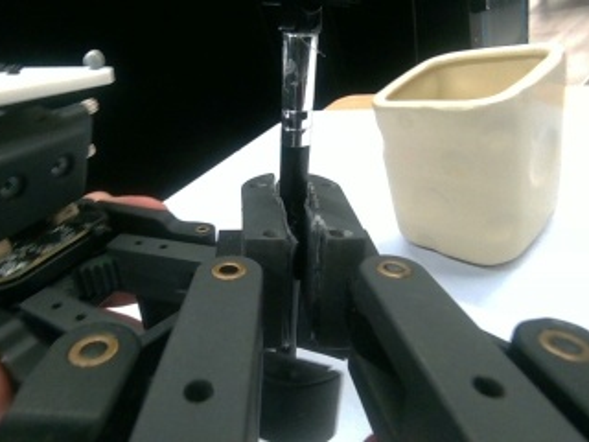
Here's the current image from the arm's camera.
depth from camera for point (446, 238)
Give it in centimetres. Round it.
About 26 centimetres
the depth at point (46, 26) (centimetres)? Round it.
About 88 centimetres
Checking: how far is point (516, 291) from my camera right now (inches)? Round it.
About 9 inches
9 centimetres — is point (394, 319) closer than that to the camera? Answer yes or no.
Yes
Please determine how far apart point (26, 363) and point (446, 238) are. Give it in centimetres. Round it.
About 23 centimetres
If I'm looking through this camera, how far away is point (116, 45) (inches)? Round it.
About 39 inches
